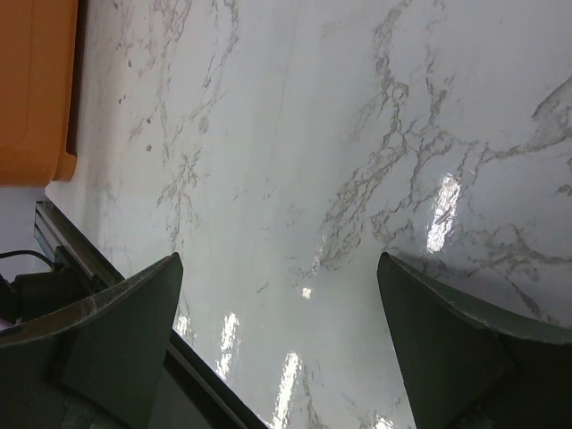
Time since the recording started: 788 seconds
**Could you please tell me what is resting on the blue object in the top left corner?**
The object in the top left corner is orange-brown rather than blue, and nothing can be seen resting on it.

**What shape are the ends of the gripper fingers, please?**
They taper to narrow, slightly rounded tips.

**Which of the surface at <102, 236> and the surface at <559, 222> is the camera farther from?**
the surface at <102, 236>

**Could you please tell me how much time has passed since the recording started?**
788 seconds

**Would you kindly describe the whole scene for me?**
The view looks down at a pale, marble-patterned surface with grey veins and several bright reflections. Two dark gripper fingers reach in from the bottom, and part of an orange-brown object shows in the top left corner. A dark edge and a thin black cable are visible at the lower left.

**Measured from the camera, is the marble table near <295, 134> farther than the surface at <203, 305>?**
no

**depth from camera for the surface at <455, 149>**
133 millimeters

